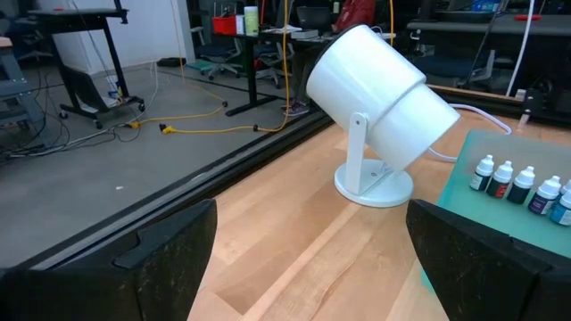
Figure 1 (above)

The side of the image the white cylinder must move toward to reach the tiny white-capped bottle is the right.
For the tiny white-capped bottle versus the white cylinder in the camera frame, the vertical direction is down.
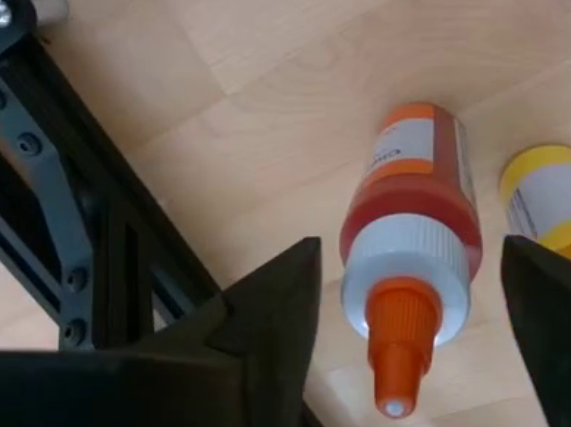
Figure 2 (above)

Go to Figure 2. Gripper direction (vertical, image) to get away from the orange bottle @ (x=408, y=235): down.
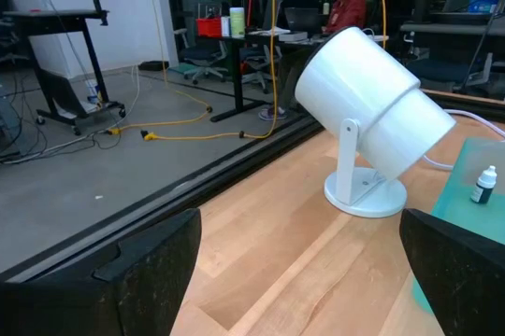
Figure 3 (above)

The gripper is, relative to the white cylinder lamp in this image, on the left.
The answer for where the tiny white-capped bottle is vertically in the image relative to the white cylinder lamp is down.
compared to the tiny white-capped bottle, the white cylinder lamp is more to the left in this shot.
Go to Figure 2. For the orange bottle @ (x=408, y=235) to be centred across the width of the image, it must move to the left.
